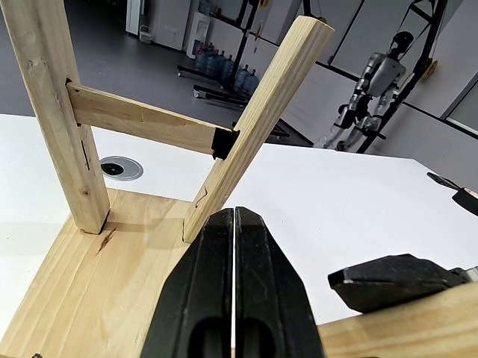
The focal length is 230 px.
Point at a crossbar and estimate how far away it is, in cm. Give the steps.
Pixel: (143, 118)
Endpoints: (141, 137), (149, 105)
Size in pixels = sqrt((149 - 141)**2 + (137 - 105)**2) = 33 px
Actual size ~ 2.5 cm
Distance = focal length * actual size / size in pixels = 230 * 2.5 / 33 = 17.4 cm
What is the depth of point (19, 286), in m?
0.176
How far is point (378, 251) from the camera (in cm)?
38.7
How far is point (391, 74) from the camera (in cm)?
169.8
